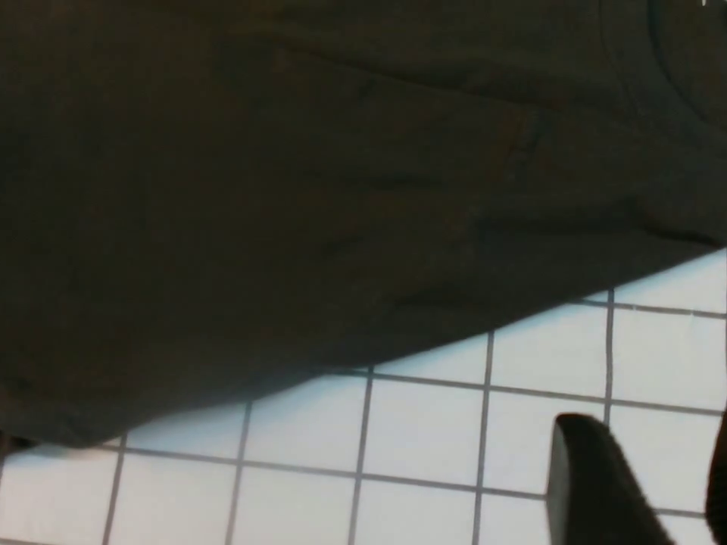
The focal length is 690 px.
> Which of the spot at pixel (562, 390) and the spot at pixel (180, 44) is the camera farther from?
spot at pixel (180, 44)
> What distance is the spot at pixel (42, 291) from the camera at? Measure in inches. Just the number.
12.0
> Is the spot at pixel (106, 94) less than 30 inches from the camera?
yep
> Straight-line distance, the spot at pixel (562, 390) to the spot at pixel (233, 404)? Measure in inches. Just the number.
5.4
> Find the distance between the spot at pixel (106, 94) and the spot at pixel (651, 201). Measure in inches. Just the number.
9.7
